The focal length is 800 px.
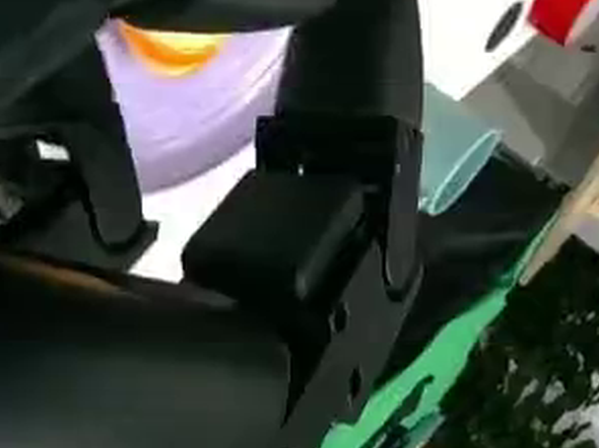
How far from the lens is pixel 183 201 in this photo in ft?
1.540

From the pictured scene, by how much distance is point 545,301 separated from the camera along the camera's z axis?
14.333 feet

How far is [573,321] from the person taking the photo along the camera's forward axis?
435.8cm

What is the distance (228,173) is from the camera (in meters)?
0.494

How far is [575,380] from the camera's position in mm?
4415

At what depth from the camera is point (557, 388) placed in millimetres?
4440

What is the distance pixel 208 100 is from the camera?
39.2cm

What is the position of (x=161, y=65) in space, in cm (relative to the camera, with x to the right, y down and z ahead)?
(-5.3, -6.1, 30.3)

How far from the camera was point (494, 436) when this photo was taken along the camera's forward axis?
14.741 ft

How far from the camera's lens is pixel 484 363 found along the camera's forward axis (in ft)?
14.446
